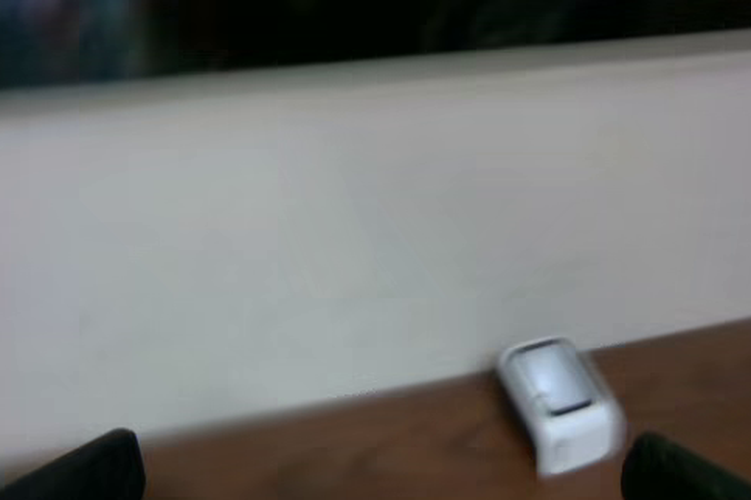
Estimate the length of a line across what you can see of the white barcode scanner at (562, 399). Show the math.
True size ≈ 13.6 cm
Edge pixels: (539, 341), (588, 464)
Size in pixels = √((588 − 539)² + (464 − 341)²) = 132 px
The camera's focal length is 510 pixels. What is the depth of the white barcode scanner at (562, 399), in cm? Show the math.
Depth = focal length × true size ÷ size in pixels = 510 × 13.6 ÷ 132 = 52.5 cm
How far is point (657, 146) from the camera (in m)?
0.556
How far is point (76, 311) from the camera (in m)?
0.498
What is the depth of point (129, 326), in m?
0.519
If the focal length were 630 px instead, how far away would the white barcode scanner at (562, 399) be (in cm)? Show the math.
Depth = focal length × true size ÷ size in pixels = 630 × 13.6 ÷ 132 = 64.9 cm
